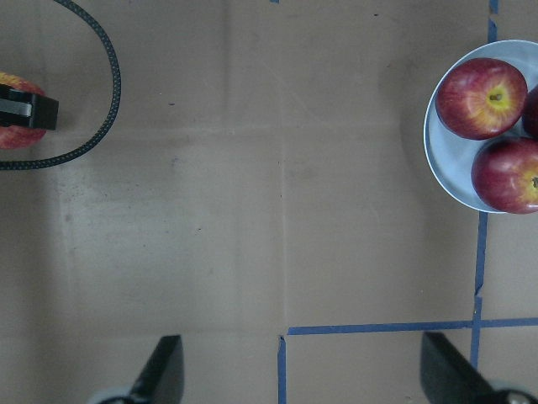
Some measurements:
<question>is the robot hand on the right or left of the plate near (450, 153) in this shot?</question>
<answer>Left.</answer>
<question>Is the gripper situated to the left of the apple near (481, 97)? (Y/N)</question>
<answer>Y.</answer>
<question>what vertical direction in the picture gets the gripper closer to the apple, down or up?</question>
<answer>Up.</answer>
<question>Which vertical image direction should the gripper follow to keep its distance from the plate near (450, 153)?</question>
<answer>Down.</answer>
